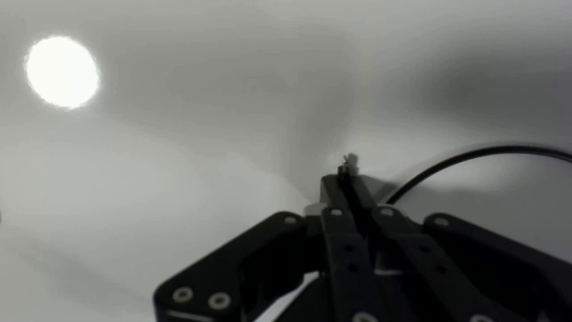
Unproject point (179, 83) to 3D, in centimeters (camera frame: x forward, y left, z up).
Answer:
(16.2, 5.3, 3.9)

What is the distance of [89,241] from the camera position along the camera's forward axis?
0.180 meters

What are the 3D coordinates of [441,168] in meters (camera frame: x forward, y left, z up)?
(0.173, -0.082, -0.003)

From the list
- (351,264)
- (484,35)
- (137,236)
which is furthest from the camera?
(137,236)

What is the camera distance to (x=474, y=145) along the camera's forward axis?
0.171m

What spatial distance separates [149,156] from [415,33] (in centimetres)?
14.6

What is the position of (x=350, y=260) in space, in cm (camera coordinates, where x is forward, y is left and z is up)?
(9.2, -1.8, -2.7)

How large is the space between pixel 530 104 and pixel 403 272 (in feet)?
0.423

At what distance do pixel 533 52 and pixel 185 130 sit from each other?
0.581ft

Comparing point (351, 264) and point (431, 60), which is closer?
point (351, 264)

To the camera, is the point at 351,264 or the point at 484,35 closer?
the point at 351,264

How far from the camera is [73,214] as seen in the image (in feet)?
0.580

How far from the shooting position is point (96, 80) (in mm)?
161

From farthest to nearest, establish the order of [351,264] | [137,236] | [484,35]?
[137,236]
[484,35]
[351,264]

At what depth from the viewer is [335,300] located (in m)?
0.075

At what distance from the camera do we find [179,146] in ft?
0.555

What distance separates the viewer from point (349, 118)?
16.7 cm

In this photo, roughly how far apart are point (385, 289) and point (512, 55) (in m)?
0.141

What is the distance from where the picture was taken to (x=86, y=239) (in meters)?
0.180

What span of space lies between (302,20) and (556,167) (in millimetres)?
154

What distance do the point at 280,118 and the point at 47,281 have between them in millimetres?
160

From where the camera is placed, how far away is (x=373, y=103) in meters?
0.166
